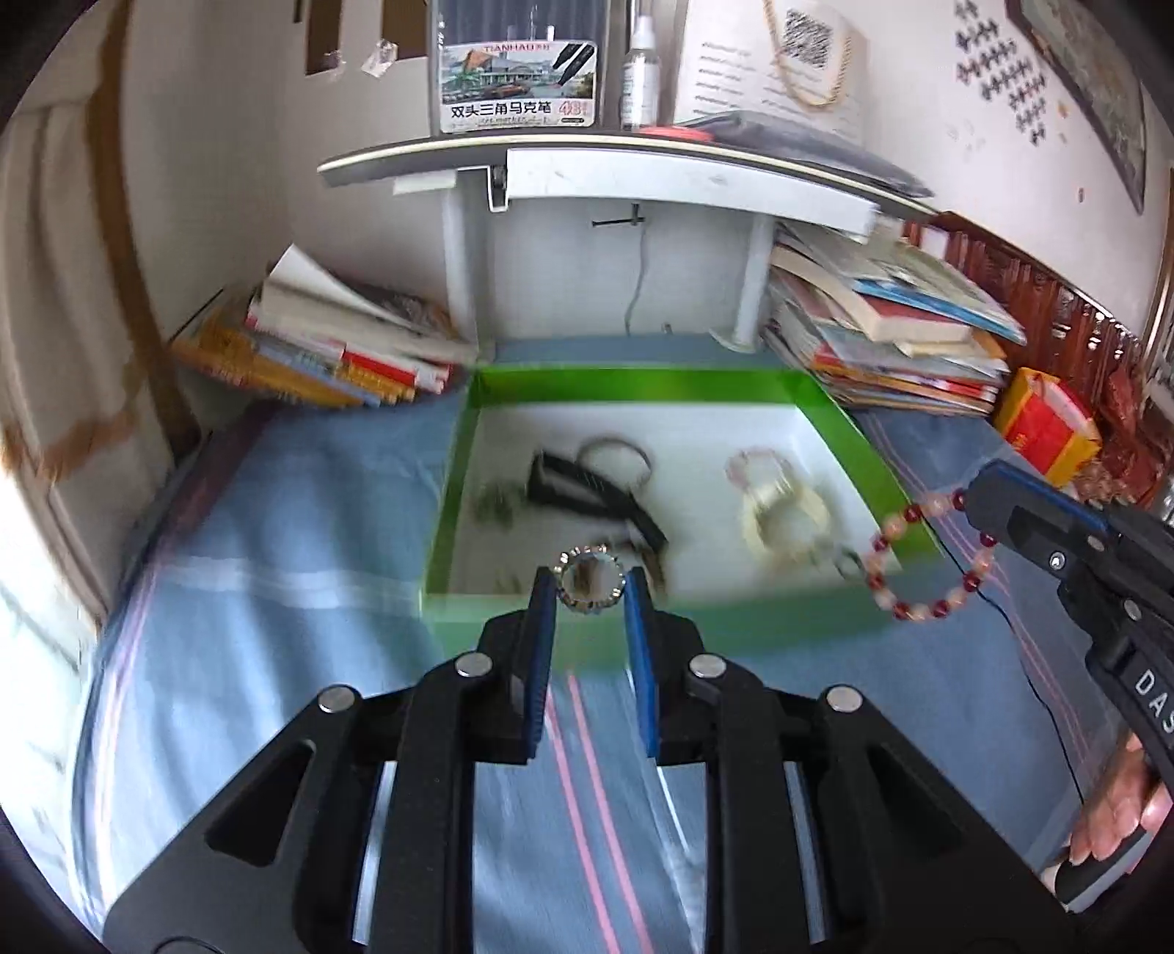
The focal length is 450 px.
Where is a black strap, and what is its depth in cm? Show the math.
Pixel: (605, 501)
Edge pixels: (530, 473), (657, 524)
Apparent size = √((657 - 530)² + (524 - 473)²) = 137 px
Real size ≈ 9.2 cm
Depth = focal length × real size / apparent size = 450 × 9.2 / 137 = 30.2 cm
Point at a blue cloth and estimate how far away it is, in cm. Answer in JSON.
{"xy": [275, 588], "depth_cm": 24.6}
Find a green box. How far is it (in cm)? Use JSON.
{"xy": [837, 610], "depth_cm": 20.4}
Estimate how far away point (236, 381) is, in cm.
33.8
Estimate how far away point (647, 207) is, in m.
0.472
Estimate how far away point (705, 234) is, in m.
0.501
